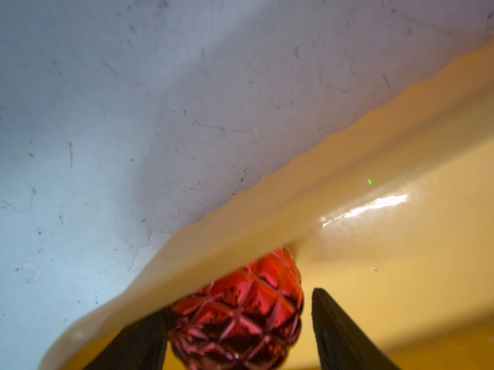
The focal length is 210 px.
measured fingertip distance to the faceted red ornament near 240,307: 2.2 centimeters
